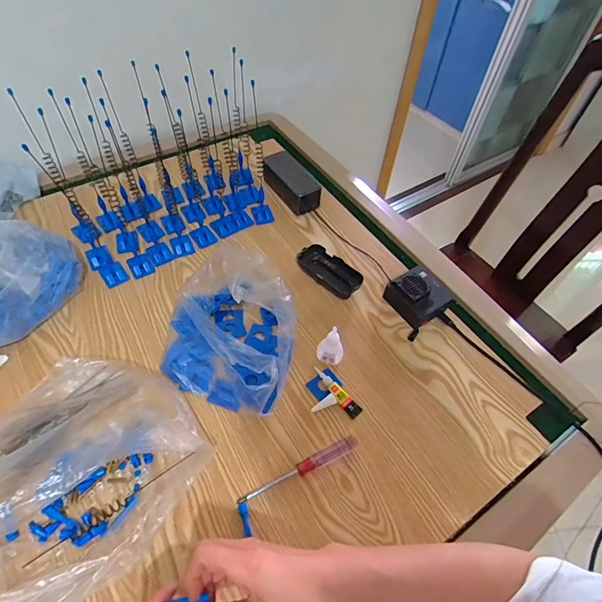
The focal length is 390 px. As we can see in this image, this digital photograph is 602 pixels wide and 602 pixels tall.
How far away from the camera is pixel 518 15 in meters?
1.421

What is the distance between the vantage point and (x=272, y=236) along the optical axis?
2.295ft

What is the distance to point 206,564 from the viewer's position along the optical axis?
12.99 inches

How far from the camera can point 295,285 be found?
636 mm

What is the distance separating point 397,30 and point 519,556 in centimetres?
126.6

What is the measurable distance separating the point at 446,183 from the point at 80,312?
1982 mm

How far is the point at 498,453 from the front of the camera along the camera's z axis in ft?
1.631

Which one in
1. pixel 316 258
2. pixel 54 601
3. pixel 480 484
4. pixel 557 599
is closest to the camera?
pixel 557 599

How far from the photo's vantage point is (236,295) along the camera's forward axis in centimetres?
50.8

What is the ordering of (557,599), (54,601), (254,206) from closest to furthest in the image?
(557,599), (54,601), (254,206)

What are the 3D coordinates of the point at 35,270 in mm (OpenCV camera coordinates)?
(-369, -42, 549)

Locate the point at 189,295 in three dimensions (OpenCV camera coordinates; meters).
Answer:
(-0.155, -0.008, 0.550)

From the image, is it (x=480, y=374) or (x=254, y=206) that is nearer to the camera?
(x=480, y=374)

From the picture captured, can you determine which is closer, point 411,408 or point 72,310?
point 411,408

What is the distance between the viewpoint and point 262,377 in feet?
1.729

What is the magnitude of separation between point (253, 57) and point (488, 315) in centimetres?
85.0

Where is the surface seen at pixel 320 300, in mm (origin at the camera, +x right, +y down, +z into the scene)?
(31, 0, 622)

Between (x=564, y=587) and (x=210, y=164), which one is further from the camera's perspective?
(x=210, y=164)

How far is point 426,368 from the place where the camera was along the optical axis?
0.564m

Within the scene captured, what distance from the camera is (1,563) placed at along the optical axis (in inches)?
15.46

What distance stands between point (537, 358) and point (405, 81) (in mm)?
1003

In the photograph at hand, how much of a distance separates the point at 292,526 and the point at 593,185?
100.8cm

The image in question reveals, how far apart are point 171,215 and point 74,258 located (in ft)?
0.604
